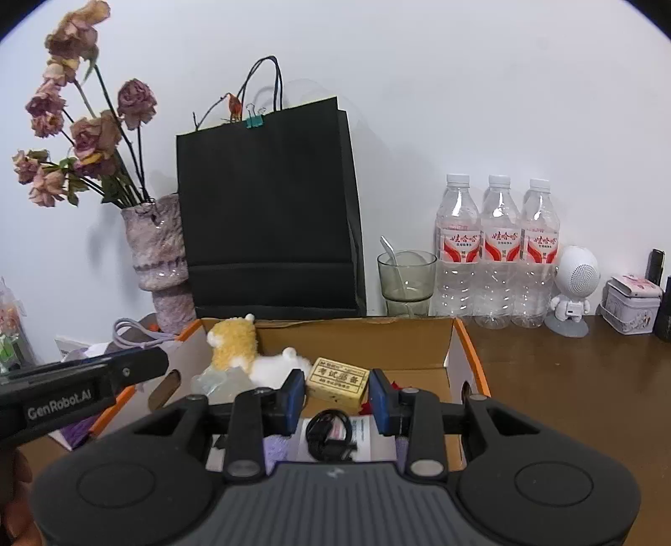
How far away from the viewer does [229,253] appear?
41.9cm

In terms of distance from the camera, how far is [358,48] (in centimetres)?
35.5

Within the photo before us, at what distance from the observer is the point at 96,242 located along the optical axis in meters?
0.624

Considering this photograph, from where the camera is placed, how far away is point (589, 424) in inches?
9.18

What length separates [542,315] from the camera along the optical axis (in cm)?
42.0

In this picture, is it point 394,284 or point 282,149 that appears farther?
point 394,284

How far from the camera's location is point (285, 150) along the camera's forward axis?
13.82 inches

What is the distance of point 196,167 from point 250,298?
0.208 m

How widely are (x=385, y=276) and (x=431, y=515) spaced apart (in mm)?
404

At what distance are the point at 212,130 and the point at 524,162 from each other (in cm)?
46.0

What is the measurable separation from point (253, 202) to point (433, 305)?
11.63 inches

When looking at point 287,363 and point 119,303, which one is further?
point 119,303

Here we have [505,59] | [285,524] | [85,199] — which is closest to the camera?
[285,524]

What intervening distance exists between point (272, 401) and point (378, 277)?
0.419 meters

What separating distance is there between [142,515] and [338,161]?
356mm

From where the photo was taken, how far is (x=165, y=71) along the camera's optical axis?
41.2cm

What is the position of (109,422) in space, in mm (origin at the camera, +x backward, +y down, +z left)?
(-221, 112, 213)

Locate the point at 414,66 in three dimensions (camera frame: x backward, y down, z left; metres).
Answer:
(-0.353, -0.347, -0.115)

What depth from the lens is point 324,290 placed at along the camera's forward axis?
405mm

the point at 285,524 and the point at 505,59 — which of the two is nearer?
the point at 285,524

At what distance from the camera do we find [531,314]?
0.424 m

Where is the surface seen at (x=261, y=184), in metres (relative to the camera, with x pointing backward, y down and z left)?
(-0.375, -0.152, 0.097)

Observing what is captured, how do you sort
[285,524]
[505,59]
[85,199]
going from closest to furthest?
[285,524] → [505,59] → [85,199]
